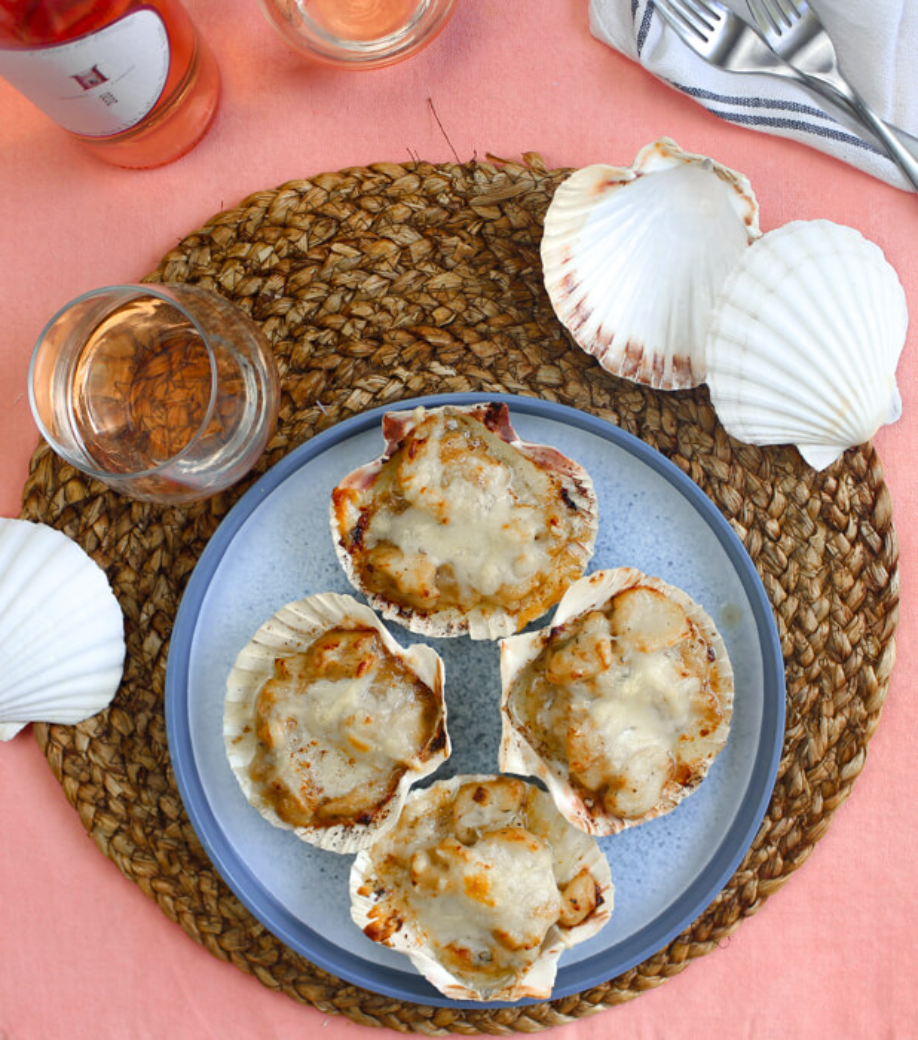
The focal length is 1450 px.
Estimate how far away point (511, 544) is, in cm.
59.2
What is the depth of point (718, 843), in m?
0.619
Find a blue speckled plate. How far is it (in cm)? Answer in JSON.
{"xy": [305, 563], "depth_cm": 62.9}
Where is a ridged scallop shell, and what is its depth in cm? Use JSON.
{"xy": [470, 534], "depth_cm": 59.1}
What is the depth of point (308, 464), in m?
0.624
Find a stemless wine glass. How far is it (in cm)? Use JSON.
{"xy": [156, 390], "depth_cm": 61.3}
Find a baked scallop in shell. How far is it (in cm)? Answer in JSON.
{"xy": [462, 522], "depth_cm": 59.0}
